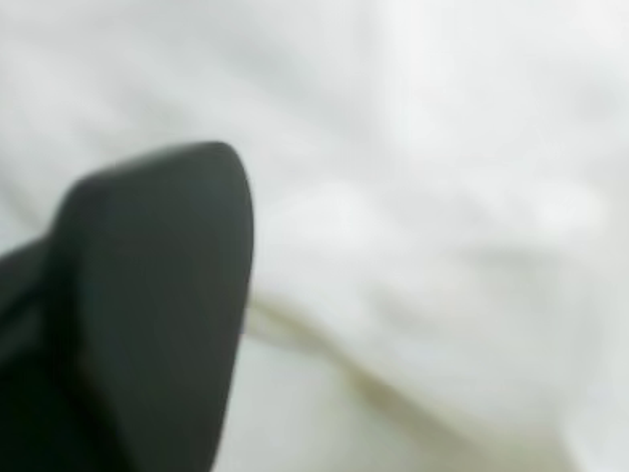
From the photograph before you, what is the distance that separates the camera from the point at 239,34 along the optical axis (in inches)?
8.61

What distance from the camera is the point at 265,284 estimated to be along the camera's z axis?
0.22m

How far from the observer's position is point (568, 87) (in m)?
0.17

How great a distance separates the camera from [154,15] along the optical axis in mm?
234

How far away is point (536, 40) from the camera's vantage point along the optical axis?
174 mm

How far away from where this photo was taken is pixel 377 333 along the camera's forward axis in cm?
20.1

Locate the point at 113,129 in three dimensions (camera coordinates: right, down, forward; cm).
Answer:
(-4.9, -2.7, 24.5)

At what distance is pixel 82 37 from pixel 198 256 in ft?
0.54

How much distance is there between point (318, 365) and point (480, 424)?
44mm

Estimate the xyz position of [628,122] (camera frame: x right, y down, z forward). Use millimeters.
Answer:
(61, -23, 163)

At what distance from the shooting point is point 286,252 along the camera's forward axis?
0.21 metres

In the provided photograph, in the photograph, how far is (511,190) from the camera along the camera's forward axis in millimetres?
179

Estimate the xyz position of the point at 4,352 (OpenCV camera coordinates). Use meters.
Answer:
(-0.024, 0.009, 0.079)

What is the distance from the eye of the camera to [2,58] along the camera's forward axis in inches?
10.50

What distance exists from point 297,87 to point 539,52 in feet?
0.20

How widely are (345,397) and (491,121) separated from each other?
0.07 metres
